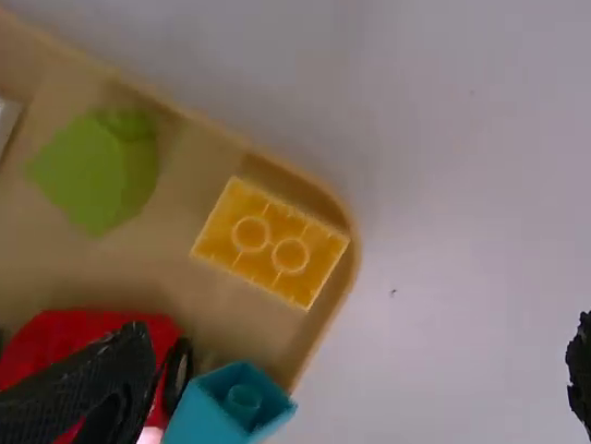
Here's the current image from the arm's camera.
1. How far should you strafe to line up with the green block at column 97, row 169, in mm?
That's 84 mm left.
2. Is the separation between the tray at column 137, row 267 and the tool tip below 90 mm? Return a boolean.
false
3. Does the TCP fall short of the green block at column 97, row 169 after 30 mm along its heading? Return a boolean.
true
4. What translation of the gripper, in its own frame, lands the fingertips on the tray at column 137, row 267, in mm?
In the gripper's frame, the offset from the fingertips to the tray at column 137, row 267 is 91 mm left, 31 mm down and 73 mm forward.
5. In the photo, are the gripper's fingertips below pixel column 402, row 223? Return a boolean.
True.
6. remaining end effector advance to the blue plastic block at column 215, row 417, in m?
0.031 m ahead.
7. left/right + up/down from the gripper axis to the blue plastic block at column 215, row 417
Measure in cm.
The in-plane displacement from the gripper axis to the blue plastic block at column 215, row 417 amounts to 5.1 cm left and 6.6 cm down.
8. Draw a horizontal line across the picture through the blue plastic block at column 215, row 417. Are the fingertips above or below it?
The fingertips appear above the blue plastic block at column 215, row 417 in the picture.
